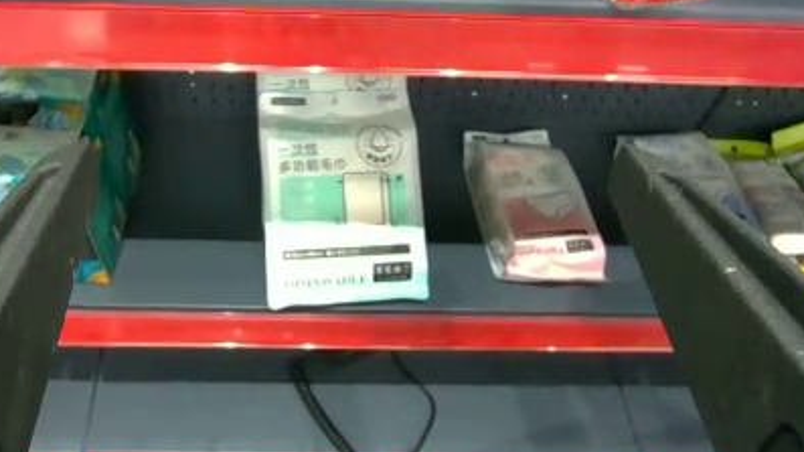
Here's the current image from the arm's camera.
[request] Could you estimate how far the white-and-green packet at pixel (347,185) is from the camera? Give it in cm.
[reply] 71.7 centimeters.
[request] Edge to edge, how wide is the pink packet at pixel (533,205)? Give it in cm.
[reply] 13.0 centimeters.
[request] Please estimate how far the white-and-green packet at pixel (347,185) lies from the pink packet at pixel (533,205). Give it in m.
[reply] 0.228 meters.
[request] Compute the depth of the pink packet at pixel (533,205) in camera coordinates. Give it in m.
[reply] 0.769 meters.
